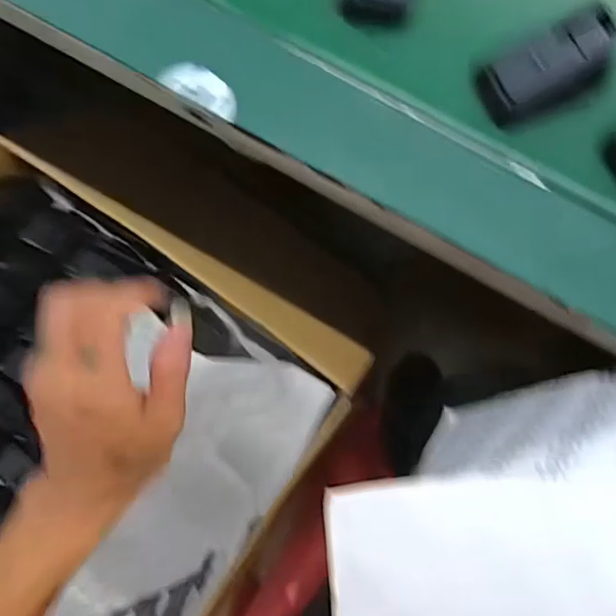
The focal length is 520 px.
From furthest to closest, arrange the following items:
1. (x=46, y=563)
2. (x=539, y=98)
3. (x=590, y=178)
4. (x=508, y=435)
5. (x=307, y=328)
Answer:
(x=307, y=328), (x=508, y=435), (x=46, y=563), (x=590, y=178), (x=539, y=98)

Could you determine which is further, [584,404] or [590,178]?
[584,404]

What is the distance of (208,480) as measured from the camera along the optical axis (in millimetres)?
626

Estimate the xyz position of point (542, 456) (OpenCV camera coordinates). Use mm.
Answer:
(138, 86, 301)

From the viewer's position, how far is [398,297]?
2.528 ft

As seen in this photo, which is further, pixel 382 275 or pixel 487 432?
pixel 382 275

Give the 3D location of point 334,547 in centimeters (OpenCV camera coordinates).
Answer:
(1.5, 12.5, 28.5)

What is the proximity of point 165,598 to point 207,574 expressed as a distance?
1.95 inches

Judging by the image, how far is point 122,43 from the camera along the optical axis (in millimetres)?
736

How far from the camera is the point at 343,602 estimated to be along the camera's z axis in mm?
293

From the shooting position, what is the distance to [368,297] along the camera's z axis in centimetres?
77.5

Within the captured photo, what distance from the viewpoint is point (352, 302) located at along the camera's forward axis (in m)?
0.78

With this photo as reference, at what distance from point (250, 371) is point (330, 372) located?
0.337ft

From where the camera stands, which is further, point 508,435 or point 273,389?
point 273,389

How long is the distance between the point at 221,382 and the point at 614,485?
43.4cm

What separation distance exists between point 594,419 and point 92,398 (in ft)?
0.90

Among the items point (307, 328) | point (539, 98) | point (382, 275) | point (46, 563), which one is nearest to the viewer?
point (539, 98)

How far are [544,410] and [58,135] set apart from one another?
0.92m

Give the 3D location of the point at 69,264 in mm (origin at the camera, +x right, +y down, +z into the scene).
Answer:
(-276, -53, 631)

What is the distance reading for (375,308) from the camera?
0.78m

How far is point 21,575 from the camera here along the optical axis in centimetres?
29.4

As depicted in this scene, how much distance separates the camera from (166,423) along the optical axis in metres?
0.31

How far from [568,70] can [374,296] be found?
0.55 m
